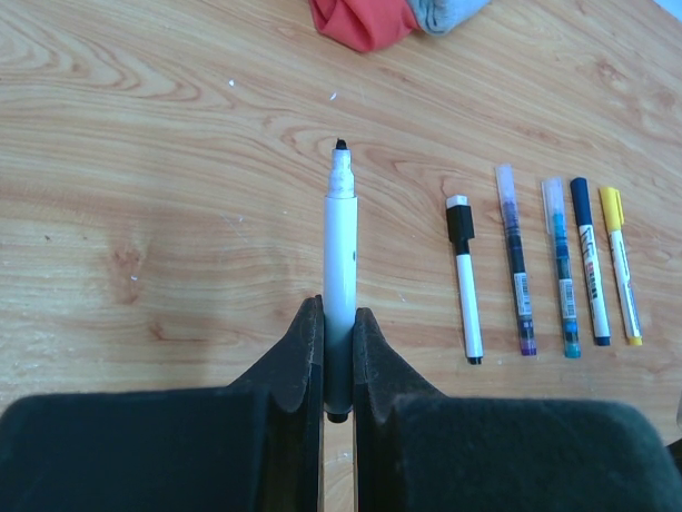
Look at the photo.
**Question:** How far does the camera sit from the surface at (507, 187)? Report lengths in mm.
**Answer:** 323 millimeters

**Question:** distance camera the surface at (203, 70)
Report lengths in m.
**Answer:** 0.23 meters

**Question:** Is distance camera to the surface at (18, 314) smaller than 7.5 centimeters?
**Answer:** no

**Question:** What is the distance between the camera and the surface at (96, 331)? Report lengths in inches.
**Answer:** 7 inches

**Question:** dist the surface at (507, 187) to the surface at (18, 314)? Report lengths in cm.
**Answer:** 30 centimeters

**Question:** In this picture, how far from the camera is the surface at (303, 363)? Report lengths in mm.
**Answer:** 93 millimeters

